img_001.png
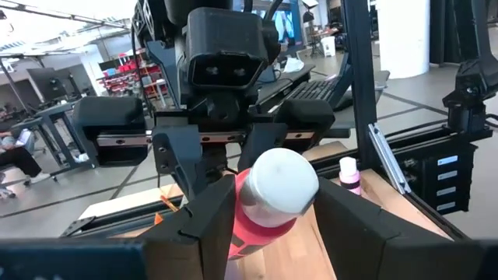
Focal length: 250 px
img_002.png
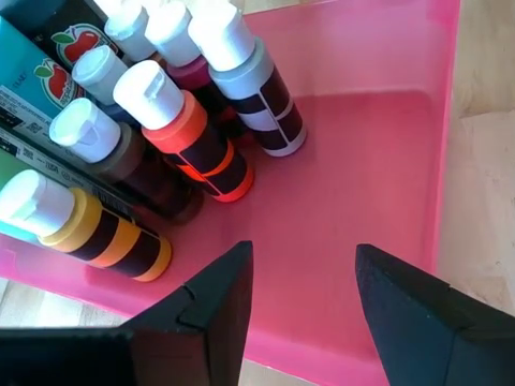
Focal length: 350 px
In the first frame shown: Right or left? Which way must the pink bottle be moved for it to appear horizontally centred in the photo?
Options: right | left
left
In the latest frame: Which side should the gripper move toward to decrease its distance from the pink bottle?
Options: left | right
left
